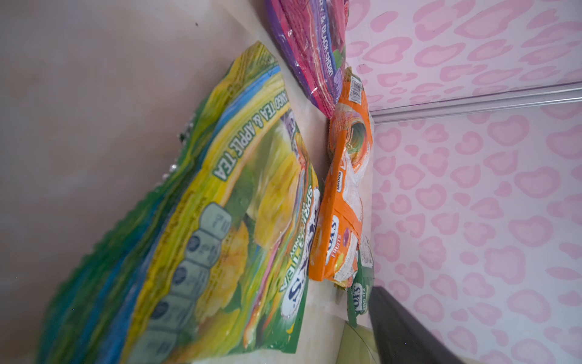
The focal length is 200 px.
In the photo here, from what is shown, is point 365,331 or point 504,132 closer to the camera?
point 365,331

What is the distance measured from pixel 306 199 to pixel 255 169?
0.201 ft

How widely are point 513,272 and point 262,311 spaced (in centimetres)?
71.2

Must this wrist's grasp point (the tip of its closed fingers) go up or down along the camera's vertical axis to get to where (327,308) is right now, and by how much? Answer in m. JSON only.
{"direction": "down", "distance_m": 0.108}

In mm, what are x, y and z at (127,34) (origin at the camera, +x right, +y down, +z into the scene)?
(-54, -48, 71)

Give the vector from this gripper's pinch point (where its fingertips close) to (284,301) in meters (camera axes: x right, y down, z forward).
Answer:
(0.000, 0.019, 0.032)

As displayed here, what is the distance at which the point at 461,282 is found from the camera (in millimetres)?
551

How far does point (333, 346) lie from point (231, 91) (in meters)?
0.353

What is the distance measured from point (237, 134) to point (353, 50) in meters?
0.361

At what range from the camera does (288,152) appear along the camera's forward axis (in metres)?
0.115

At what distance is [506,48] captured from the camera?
0.337 metres

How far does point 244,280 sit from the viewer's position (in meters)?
0.089

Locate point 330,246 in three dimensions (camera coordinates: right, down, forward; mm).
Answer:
(40, 53, 177)

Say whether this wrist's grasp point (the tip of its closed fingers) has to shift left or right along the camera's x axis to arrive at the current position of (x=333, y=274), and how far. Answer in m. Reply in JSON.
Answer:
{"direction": "right", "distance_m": 0.045}

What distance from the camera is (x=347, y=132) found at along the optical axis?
228 millimetres

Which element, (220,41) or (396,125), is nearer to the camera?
(220,41)

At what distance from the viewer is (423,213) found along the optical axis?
59.4 cm

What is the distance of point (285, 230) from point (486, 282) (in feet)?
2.289

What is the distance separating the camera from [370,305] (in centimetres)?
9.4

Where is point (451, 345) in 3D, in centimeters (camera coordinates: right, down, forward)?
(46.2, 42.4, 56.1)

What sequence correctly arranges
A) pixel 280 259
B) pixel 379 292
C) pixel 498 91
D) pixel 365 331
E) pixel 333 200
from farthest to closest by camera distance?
pixel 498 91 > pixel 365 331 > pixel 333 200 > pixel 280 259 > pixel 379 292

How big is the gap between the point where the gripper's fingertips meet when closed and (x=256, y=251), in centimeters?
2.4

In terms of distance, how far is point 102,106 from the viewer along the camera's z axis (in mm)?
65

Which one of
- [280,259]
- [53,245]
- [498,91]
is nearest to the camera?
[53,245]

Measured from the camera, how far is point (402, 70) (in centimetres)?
41.1

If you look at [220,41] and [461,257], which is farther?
[461,257]

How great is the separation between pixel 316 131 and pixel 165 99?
0.161m
